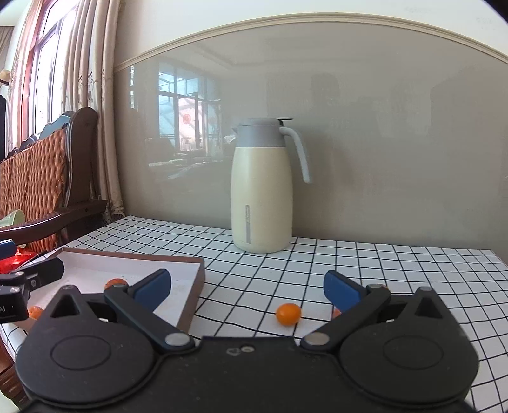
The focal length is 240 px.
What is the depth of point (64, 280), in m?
0.349
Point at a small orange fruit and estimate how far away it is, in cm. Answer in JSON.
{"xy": [288, 314], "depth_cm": 27.9}
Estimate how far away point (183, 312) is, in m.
0.261
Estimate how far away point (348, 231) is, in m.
0.544
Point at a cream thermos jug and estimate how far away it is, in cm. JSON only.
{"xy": [262, 185], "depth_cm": 44.7}
